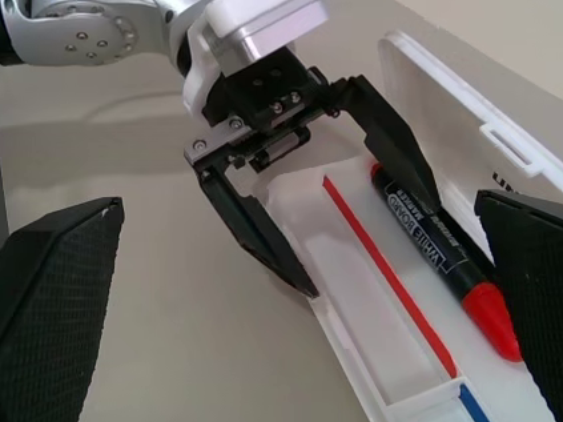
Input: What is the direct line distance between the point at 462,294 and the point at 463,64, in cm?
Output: around 24 centimetres
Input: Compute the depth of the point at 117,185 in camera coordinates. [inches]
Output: around 13 inches
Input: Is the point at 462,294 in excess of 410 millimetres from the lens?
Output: no
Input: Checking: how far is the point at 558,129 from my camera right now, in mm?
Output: around 367 millimetres
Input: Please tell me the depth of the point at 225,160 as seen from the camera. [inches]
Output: around 10 inches
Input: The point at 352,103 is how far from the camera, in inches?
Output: around 10 inches
